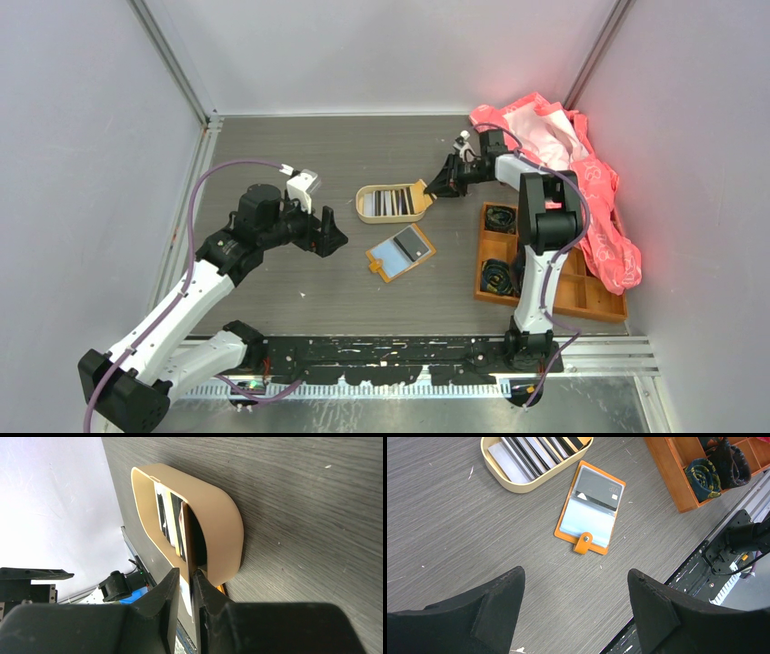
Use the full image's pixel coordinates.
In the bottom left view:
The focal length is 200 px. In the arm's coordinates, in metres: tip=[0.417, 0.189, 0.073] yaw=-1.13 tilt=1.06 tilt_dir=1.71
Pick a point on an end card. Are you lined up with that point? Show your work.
End card: at (189, 541)
Going straight down, the gripper lands at: (221, 557)
Gap right in the image: about -0.002 m
Gap up in the image: about 0.025 m
Image right, in the arm's axes = (cos(yaw), sin(yaw)) = (cos(-1.13), sin(-1.13)) = (0.427, -0.904)
Image up, in the arm's axes = (-sin(yaw), cos(yaw)) = (0.904, 0.427)
Move = gap right * image right + gap up * image up = -0.002 * (0.427, -0.904) + 0.025 * (0.904, 0.427) = (0.022, 0.012) m
Target = tip + move = (0.417, 0.189) + (0.022, 0.012) = (0.439, 0.201) m
Distance to move = sqrt(0.022^2 + 0.012^2) = 0.025 m
Lined up (within 0.02 m)? 0.025 >= 0.02, so no
